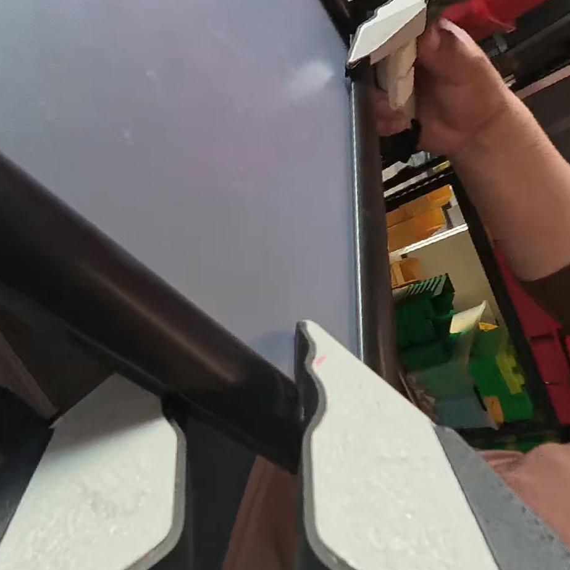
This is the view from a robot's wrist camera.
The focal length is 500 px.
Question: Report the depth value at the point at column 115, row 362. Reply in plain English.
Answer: I'd estimate 9 cm.

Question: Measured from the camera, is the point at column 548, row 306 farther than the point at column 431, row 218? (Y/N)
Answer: N

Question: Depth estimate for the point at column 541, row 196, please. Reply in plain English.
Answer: I'd say 45 cm.

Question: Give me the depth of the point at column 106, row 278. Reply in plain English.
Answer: Around 8 cm.

